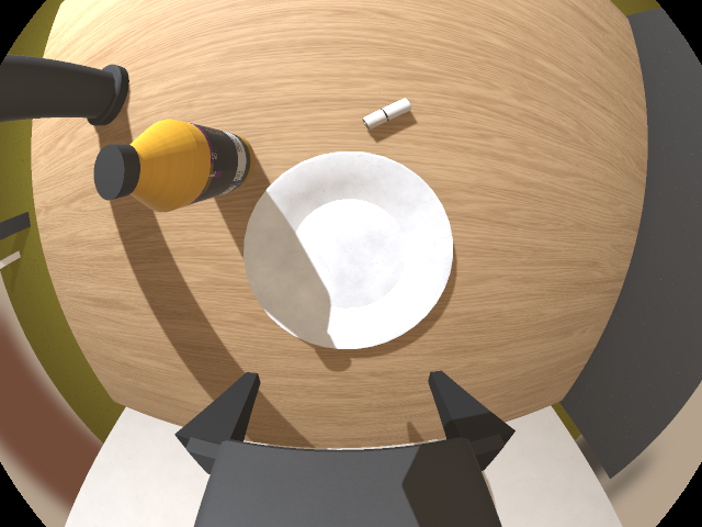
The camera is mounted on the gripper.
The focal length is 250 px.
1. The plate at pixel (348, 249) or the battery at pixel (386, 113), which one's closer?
the battery
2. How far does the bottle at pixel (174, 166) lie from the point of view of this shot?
116 mm
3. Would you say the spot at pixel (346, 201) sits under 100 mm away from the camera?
no
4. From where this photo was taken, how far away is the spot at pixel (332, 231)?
266 mm
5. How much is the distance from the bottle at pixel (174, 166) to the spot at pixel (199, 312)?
250 mm
